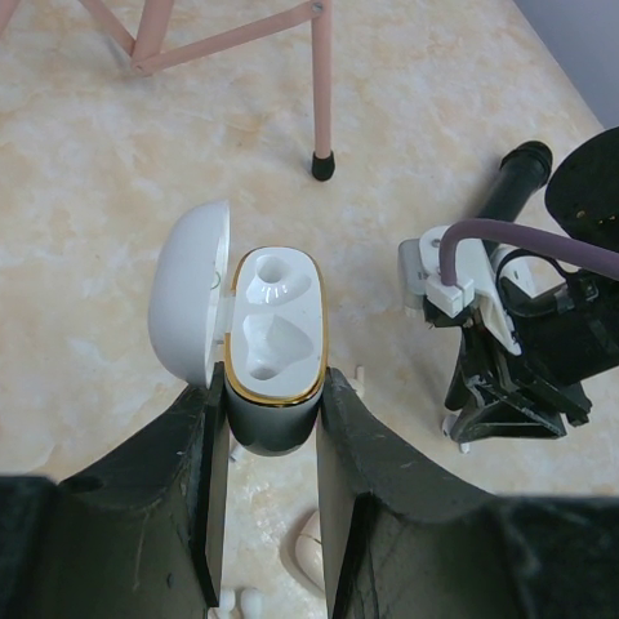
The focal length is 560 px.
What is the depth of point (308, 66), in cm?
55.0
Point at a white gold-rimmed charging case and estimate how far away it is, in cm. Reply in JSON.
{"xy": [259, 312], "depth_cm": 12.7}
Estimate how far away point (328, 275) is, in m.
0.452
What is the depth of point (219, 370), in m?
0.132
